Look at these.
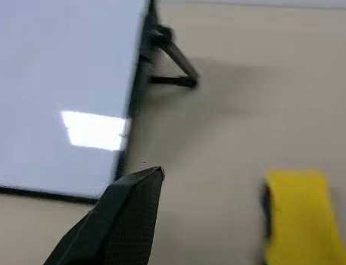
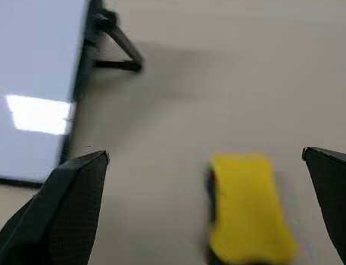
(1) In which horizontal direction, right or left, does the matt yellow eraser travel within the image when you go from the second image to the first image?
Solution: right
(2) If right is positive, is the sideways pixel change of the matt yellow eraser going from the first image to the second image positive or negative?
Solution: negative
